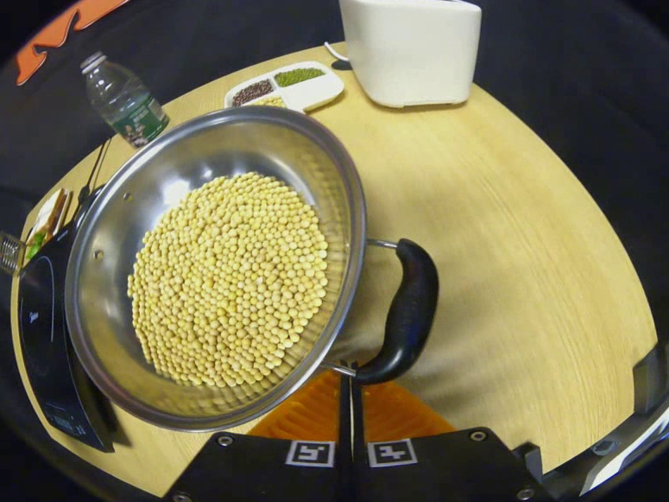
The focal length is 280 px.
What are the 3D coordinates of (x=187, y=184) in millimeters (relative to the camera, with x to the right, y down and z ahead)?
(-147, -75, 242)

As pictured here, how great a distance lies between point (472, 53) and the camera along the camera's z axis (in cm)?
18.2

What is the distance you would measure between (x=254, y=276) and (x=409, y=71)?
260 millimetres

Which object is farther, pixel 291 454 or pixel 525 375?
pixel 525 375

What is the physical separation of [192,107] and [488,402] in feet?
2.018

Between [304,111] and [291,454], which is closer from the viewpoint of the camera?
[291,454]

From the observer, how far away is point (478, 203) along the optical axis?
0.210 m

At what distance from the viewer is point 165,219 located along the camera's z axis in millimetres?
233

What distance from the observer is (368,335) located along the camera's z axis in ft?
0.593

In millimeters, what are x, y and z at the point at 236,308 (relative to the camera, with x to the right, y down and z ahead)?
(-71, 48, 189)

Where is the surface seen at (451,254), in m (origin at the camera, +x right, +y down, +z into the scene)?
(0.088, 0.003, 0.197)

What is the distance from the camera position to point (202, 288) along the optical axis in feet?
0.658

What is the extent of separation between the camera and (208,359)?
0.172 metres

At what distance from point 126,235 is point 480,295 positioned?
32.8 centimetres

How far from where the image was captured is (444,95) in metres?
0.238

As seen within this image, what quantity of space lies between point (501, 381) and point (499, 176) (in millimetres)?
199

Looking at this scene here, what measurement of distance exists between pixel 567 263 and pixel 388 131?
0.229 metres

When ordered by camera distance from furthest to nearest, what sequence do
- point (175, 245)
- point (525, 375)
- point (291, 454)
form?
point (175, 245) → point (525, 375) → point (291, 454)

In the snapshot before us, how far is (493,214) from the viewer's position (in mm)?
203

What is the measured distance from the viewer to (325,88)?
12.09 inches

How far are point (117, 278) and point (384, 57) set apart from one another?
0.360m

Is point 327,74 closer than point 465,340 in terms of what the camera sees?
No

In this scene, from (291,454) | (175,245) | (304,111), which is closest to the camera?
(291,454)
